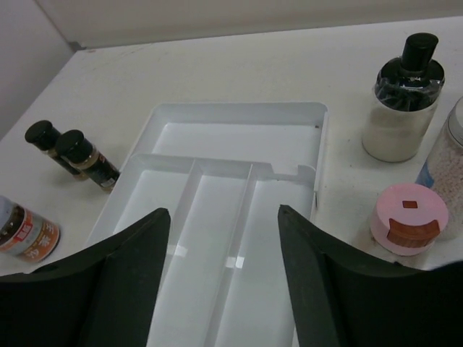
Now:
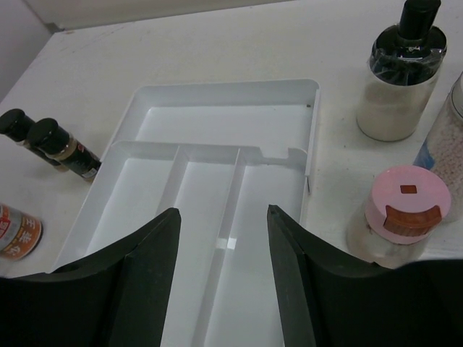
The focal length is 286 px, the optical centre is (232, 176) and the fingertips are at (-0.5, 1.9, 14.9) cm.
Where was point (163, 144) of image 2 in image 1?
[180, 158]
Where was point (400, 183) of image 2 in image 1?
[402, 199]
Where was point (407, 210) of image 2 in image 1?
[409, 223]
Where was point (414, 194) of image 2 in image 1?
[415, 208]
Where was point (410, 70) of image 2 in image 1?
[411, 98]
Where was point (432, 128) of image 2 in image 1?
[432, 150]
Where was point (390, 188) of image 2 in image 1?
[393, 203]
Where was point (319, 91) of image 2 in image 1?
[327, 113]
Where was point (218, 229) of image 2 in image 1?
[229, 241]
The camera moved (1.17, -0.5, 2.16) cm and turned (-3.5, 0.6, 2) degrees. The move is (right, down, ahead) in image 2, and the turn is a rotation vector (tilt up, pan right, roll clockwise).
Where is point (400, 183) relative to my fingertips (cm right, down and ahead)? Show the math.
Match in image 1: (402, 199)
Lens distortion: small
Corrected for the turn = (402, 199) rotated by (3.5, -0.6, -2) degrees = (398, 176)
Disparity in y = 176 - 183 = -7 px, too small to triangulate
Estimated depth ≈ 19.2 cm
Right of the camera = (x - centre x) * depth / focal length = (400 - 232) * 19.2 / 286 = 11.3 cm
Down from the camera = (y - centre y) * depth / focal length = (183 - 176) * 19.2 / 286 = 0.5 cm
From the fingertips = (right, down, depth) - fingertips = (11.3, 0.5, 19.2) - (-0.5, 1.9, 14.9) = (11.8, -1.4, 4.3) cm
Would the fingertips close on that exact spot? no
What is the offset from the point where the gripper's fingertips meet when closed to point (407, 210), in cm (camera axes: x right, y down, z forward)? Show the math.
Match in image 1: (409, 223)
Lens distortion: small
Corrected for the turn = (409, 223) rotated by (3.5, -0.6, -2) degrees = (405, 199)
Disparity in y = 199 - 210 = -11 px
Pixels from centre = 199 - 176 = 23 px
Depth = (focal length * move down - pixels from centre * move ahead) / disparity = (286 * (-0.5) - 23 * 2.16) / (-11) = (-143 - 49.68) / (-11) = -192.68 / (-11) = 17.5 cm
Right of the camera ≈ 10.9 cm
Down from the camera ≈ 2.2 cm
From the fingertips = (right, down, depth) - fingertips = (10.9, 2.2, 17.5) - (-0.5, 1.9, 14.9) = (11.4, 0.3, 2.6) cm
Would the fingertips close on that exact spot? no
